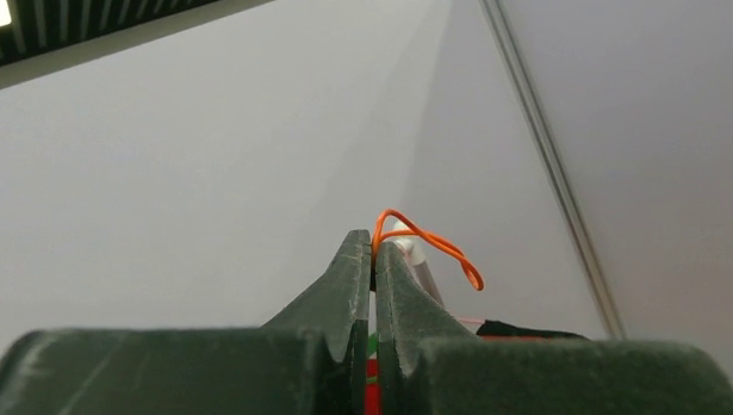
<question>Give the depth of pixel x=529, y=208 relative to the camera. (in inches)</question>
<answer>40.2 inches</answer>
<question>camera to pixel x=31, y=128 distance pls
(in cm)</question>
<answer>60.7 centimeters</answer>
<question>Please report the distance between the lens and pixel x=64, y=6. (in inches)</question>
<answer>124.6 inches</answer>
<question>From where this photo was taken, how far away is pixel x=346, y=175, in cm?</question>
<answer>81.9 centimeters</answer>
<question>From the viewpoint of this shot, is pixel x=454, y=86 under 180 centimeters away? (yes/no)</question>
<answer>Yes</answer>
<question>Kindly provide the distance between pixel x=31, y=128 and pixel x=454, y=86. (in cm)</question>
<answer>65.7 centimeters</answer>
